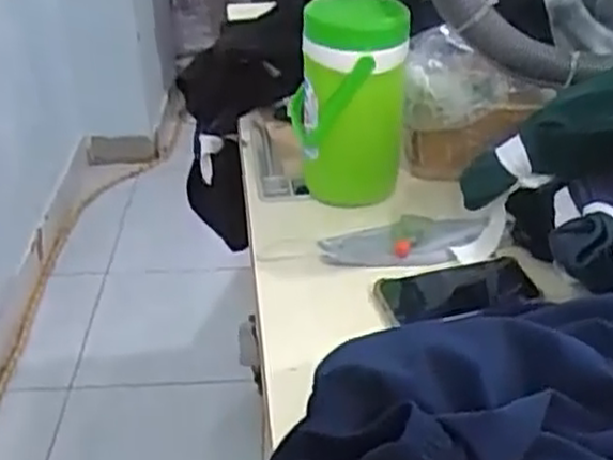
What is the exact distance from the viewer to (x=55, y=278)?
2.029m

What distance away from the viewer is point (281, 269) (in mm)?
820

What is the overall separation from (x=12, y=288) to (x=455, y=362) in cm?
150.4

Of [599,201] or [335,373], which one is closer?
[335,373]

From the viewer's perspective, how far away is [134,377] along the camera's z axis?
1.750 metres

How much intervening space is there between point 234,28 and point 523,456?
90.6 cm

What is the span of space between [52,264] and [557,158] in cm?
154.3

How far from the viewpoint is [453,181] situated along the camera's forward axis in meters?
0.946

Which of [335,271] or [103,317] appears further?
[103,317]

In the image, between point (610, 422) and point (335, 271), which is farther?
point (335, 271)

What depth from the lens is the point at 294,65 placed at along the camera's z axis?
3.365ft

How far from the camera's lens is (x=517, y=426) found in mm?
522

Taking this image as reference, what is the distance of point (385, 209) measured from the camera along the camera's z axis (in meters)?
0.916

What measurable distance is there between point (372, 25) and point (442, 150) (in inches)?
7.13

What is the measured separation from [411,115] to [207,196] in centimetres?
31.7

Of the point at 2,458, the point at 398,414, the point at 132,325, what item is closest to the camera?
the point at 398,414

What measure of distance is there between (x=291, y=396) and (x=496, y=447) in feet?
0.765

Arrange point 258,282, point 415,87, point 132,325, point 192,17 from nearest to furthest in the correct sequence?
1. point 258,282
2. point 415,87
3. point 132,325
4. point 192,17

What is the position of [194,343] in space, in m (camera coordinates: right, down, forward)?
(-0.240, 0.245, 1.799)

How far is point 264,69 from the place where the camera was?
1.091 m

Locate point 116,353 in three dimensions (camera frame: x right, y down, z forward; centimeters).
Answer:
(-41.0, 26.7, 182.0)

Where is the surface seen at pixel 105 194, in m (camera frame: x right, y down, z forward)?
(-0.552, -0.099, 2.316)

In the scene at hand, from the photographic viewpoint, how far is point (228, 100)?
1.158 metres
